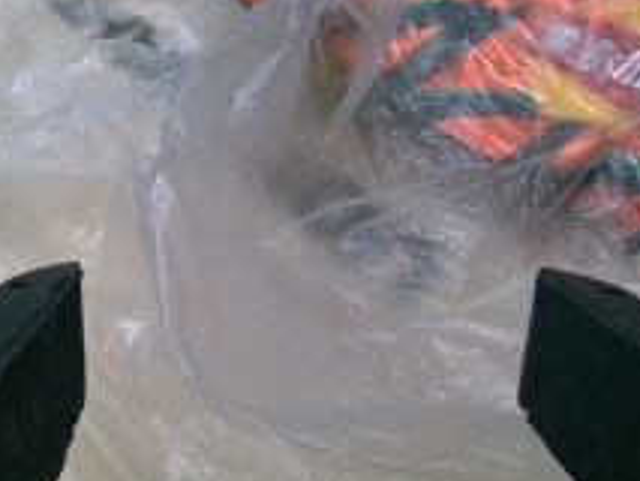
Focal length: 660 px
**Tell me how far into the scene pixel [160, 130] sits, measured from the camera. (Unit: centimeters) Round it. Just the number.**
22

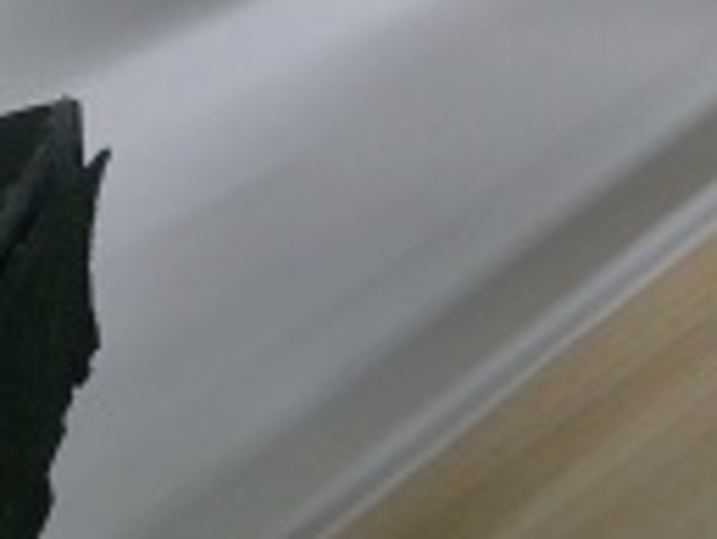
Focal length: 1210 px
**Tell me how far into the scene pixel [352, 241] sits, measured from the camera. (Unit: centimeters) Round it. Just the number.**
21

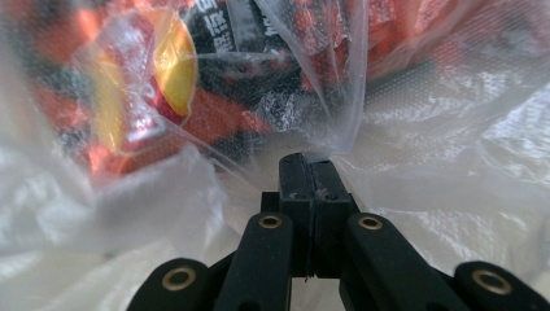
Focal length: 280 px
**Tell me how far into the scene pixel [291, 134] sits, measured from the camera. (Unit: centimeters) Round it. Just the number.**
15

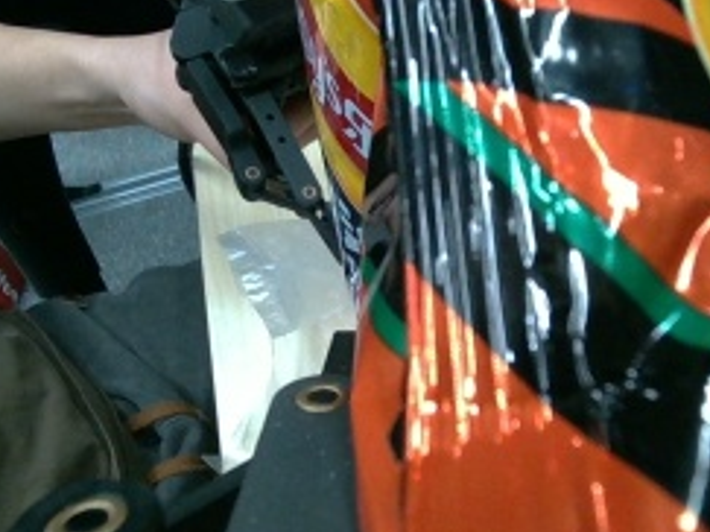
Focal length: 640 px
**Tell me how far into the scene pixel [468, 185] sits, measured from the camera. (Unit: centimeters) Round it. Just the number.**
6

